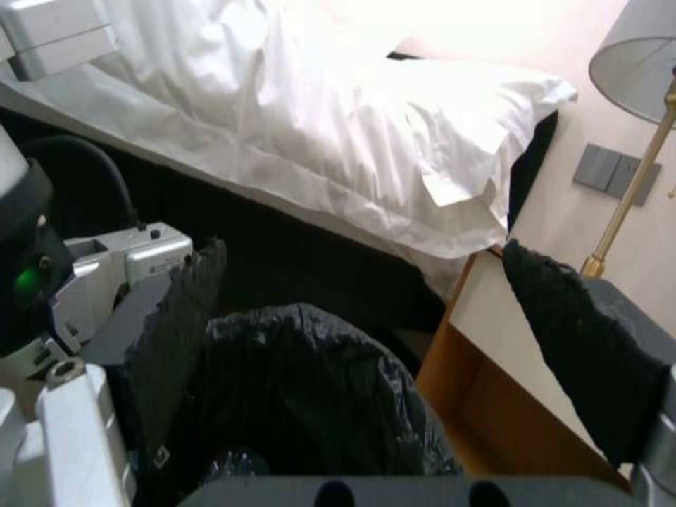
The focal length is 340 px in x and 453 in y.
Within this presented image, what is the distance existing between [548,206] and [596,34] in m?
0.417

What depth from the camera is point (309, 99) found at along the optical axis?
0.446 meters

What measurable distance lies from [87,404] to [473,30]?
1.527m

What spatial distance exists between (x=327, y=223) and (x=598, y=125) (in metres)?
0.913

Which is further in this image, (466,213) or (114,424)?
(466,213)

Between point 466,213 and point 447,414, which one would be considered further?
point 447,414

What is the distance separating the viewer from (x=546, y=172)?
1069 mm

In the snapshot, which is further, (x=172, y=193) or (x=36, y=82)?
(x=172, y=193)

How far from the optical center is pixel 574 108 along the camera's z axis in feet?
3.427

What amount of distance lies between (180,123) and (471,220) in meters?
0.550

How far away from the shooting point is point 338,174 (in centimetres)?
50.2

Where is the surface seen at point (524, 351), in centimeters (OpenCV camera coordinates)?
(36.0, 13.9, 66.8)

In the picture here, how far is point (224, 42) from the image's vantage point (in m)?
0.368

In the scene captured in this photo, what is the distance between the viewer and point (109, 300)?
201mm

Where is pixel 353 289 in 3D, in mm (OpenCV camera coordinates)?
(30, 56, 775)

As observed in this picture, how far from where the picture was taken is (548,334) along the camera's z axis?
0.336 ft

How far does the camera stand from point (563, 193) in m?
1.026
